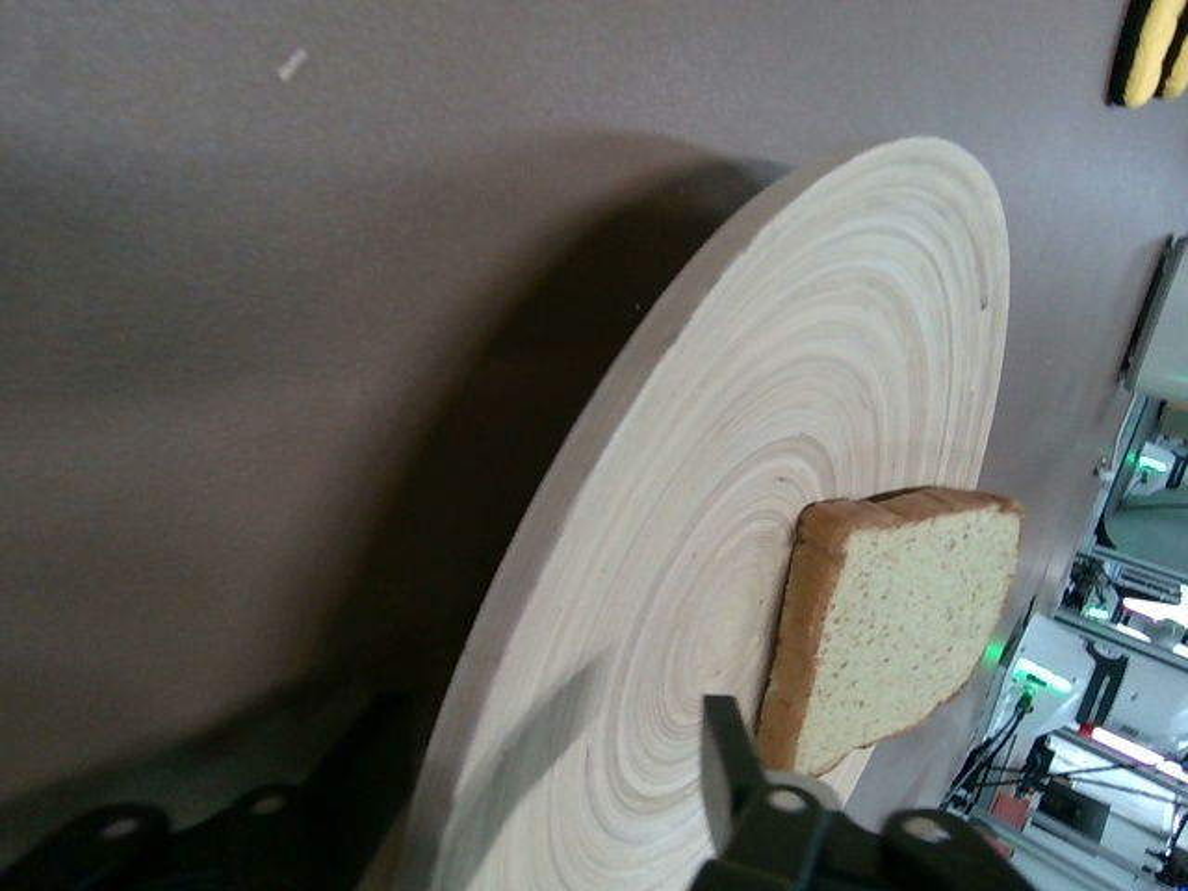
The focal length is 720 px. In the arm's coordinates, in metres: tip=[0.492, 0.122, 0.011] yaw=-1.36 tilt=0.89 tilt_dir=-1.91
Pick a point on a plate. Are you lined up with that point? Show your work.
Plate: pixel (778, 427)
Going straight down, the gripper lands at: (554, 725)
Offset right in the picture ≈ 0.098 m
Offset up in the picture ≈ 0.036 m
Picture right, in the arm's axes = (cos(yaw), sin(yaw)) = (cos(-1.36), sin(-1.36)) = (0.209, -0.978)
Picture up, in the arm's axes = (-sin(yaw), cos(yaw)) = (0.978, 0.209)
Move = offset right × picture right + offset up × picture up = 0.098 × (0.209, -0.978) + 0.036 × (0.978, 0.209) = (0.056, -0.088) m
Goal = tip + move = (0.492, 0.122) + (0.056, -0.088) = (0.548, 0.034) m
Length of the move = √(0.056² + (-0.088)²) = 0.104 m
Lined up (within 0.02 m)? 0.104 ≥ 0.02, so no
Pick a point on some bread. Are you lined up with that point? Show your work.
Bread: pixel (901, 620)
Going straight down, the gripper lands at: (554, 725)
Offset right in the picture ≈ 0.161 m
Offset up in the picture ≈ -0.062 m, ignoring height (the point only appears above the landing spot because of the viewpoint)
Picture right, in the arm's axes = (cos(yaw), sin(yaw)) = (cos(-1.36), sin(-1.36)) = (0.209, -0.978)
Picture up, in the arm's axes = (-sin(yaw), cos(yaw)) = (0.978, 0.209)
Move = offset right × picture right + offset up × picture up = 0.161 × (0.209, -0.978) + (-0.062) × (0.978, 0.209) = (-0.027, -0.170) m
Goal = tip + move = (0.492, 0.122) + (-0.027, -0.170) = (0.465, -0.048) m
Length of the move = √((-0.027)² + (-0.170)²) = 0.172 m
Lined up (within 0.02 m)? 0.172 ≥ 0.02, so no
